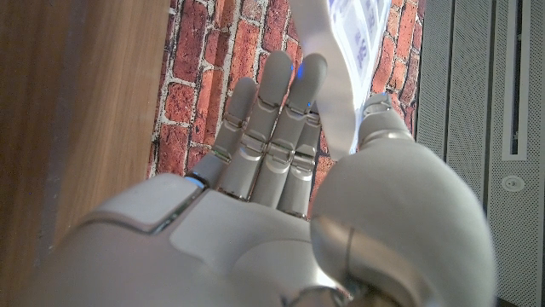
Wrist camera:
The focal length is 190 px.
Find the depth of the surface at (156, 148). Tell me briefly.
Roughly 43.9cm.
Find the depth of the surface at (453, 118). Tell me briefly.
Roughly 116.7cm.
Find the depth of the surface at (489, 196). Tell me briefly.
Roughly 100.8cm.
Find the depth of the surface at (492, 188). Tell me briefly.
Roughly 100.0cm.
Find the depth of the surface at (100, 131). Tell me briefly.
Roughly 23.6cm.
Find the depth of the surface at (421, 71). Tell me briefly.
Roughly 133.7cm.
